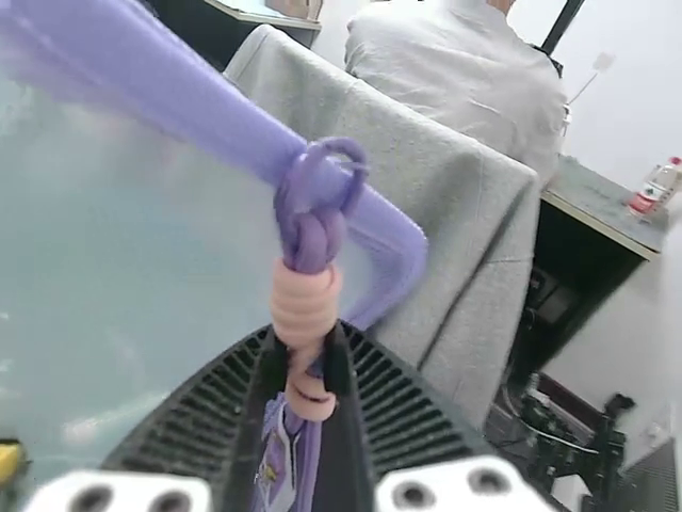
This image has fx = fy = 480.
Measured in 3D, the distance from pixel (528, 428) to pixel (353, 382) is 172.4cm.
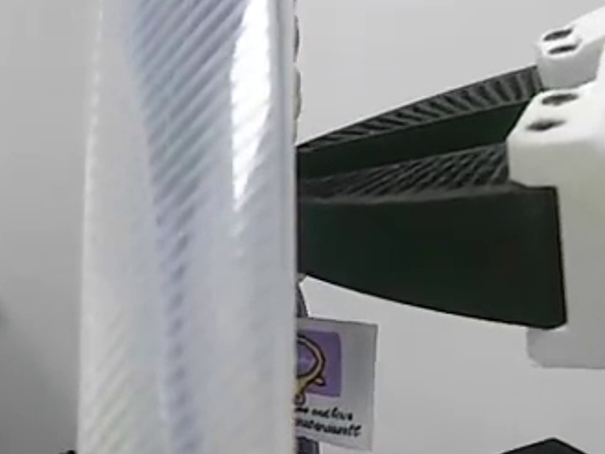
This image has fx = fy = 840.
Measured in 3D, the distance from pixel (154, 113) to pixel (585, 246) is 7.1cm.
